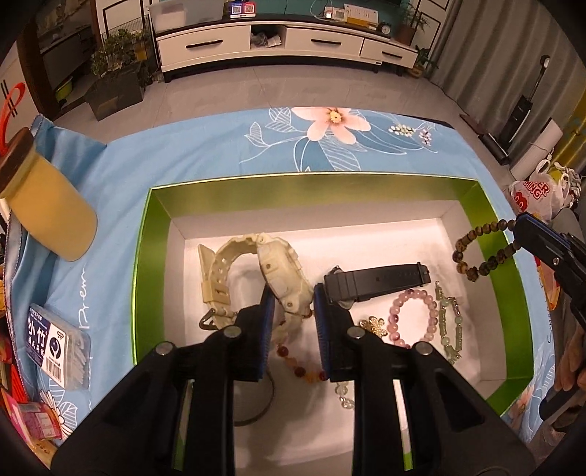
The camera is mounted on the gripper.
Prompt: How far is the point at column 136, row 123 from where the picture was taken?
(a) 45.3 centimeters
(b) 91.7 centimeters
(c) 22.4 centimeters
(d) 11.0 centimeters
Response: b

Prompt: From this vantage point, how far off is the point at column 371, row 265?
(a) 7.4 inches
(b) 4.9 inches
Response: a

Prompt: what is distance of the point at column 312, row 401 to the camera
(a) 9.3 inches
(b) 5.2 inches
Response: b

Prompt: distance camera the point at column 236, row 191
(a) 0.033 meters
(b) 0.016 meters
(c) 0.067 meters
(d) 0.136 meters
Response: d

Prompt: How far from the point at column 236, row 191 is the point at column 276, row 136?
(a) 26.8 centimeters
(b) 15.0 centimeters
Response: b

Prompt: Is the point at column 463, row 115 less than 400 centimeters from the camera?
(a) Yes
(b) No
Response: a

